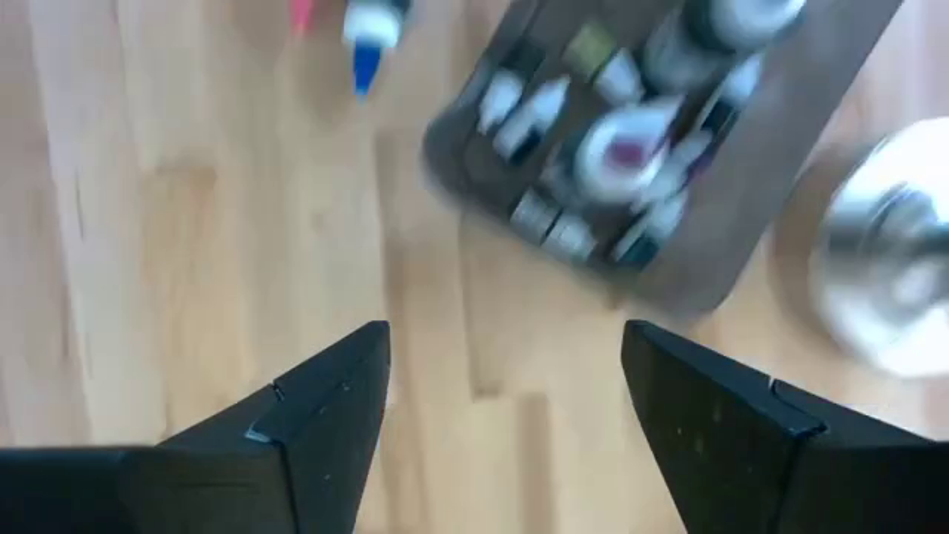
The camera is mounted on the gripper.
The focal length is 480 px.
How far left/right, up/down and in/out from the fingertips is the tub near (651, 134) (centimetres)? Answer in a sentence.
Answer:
That's 8.2 cm right, 3.3 cm up and 16.3 cm forward.
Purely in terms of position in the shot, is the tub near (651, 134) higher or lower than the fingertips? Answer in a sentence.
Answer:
In the shot, the tub near (651, 134) appears higher than the fingertips.
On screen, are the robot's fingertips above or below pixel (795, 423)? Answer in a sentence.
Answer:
In the 2D image, the robot's fingertips are above pixel (795, 423).
